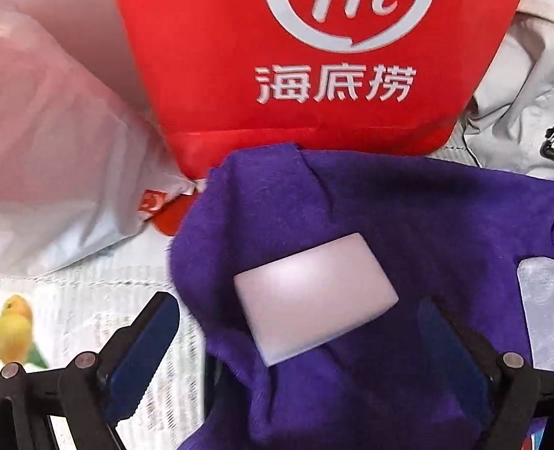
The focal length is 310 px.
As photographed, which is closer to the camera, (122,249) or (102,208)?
(102,208)

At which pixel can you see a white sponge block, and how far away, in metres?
[314,303], 0.159 metres

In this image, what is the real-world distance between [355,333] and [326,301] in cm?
4.3

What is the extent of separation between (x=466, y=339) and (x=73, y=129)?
7.93 inches

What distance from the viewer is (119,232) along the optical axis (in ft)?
0.642

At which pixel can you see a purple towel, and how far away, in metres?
(404, 223), 0.216 metres

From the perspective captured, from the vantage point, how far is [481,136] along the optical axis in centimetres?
23.5

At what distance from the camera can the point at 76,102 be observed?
135mm

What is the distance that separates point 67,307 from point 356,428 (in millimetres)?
218

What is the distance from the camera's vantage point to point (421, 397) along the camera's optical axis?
159 mm

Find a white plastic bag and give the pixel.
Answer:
[5, 144]

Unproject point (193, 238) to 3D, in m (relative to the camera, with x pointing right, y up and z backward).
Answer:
(-0.048, -0.008, -0.173)

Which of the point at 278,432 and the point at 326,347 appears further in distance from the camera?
the point at 326,347

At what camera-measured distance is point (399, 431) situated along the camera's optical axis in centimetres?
14.9

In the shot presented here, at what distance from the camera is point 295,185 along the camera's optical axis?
0.662 ft

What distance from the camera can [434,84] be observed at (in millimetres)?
165

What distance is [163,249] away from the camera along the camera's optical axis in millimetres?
211

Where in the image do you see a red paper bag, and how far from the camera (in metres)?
[319, 4], 0.115 metres

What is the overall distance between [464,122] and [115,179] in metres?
0.318

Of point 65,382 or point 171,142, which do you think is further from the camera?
point 171,142

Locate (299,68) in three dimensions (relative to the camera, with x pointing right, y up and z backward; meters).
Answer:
(0.011, 0.085, -0.151)
